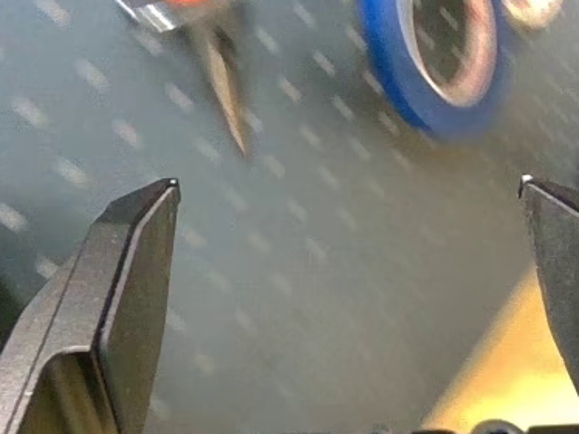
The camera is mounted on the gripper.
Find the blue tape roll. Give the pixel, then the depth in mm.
<435, 25>, 329 mm

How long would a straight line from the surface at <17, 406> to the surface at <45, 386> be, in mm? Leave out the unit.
5

